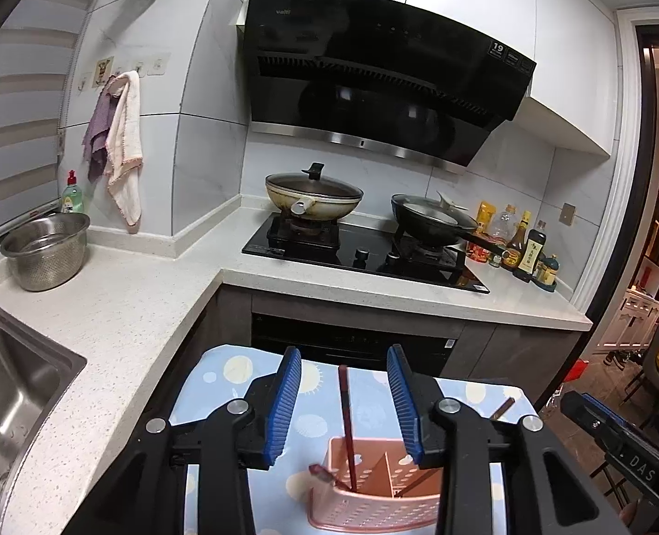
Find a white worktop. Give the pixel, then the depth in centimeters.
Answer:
(125,311), 42.8 centimeters

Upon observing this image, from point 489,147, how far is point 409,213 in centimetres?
63.2

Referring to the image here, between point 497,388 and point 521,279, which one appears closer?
point 497,388

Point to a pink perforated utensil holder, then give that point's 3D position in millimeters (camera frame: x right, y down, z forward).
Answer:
[379,501], at (40, 195, 175)

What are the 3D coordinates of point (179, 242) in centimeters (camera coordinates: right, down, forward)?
(-38.4, -6.6, 65.4)

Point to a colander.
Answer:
(46, 249)

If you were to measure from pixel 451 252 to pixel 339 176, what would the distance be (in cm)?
54.3

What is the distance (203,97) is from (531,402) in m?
1.665

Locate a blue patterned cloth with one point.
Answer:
[231, 394]

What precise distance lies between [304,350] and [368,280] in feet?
0.871

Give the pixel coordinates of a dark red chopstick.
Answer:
[348, 427]

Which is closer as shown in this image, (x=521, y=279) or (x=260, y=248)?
(x=260, y=248)

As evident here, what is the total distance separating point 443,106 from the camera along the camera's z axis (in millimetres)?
819

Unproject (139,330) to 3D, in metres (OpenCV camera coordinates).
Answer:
(-0.325, 0.103, 0.399)

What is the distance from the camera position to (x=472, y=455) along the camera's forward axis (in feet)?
0.172

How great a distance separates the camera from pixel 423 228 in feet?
2.852

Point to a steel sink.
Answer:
(5, 394)

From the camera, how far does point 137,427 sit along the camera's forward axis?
287 millimetres

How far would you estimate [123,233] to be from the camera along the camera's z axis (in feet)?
2.007

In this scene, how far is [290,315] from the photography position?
28.35 inches

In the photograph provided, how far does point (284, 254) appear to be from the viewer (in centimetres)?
77.2

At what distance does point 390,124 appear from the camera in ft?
3.096

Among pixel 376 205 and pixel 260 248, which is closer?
pixel 260 248
